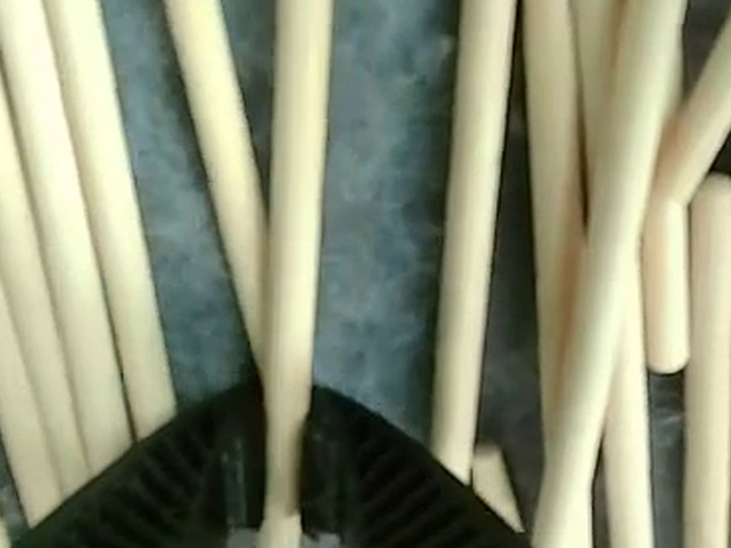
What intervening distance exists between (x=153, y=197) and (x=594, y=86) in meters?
0.052

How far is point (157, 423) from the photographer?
0.380 ft

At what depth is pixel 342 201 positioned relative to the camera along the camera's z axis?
0.108 metres

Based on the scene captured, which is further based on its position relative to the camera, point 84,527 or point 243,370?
point 243,370

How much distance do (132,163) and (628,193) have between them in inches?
2.24

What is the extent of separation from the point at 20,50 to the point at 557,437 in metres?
0.077

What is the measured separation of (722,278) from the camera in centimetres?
10.8

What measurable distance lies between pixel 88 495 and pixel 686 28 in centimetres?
8.3

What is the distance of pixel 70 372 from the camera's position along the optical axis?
112 mm

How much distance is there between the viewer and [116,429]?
11.5 cm

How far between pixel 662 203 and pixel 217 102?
0.052 meters

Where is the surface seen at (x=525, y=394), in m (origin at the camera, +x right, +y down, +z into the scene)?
(0.021, 0.016, 0.119)

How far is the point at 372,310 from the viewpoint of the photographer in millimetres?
113

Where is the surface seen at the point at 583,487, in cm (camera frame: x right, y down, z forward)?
(2.7, 2.7, 11.4)

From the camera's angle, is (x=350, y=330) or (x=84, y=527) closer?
(x=84, y=527)

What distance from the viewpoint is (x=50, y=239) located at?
0.104m

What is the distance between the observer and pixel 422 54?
0.101 metres

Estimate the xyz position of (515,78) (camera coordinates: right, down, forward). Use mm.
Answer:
(17, -22, 102)

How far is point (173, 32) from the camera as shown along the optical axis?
0.098 m

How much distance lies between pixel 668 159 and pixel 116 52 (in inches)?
2.47
